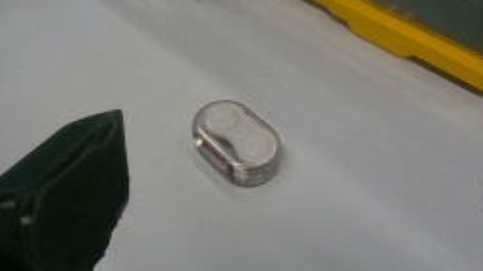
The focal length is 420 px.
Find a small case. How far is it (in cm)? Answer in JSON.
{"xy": [235, 143], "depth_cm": 26.0}
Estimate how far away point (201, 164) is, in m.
0.27
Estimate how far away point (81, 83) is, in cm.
32.0
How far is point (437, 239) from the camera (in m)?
0.23
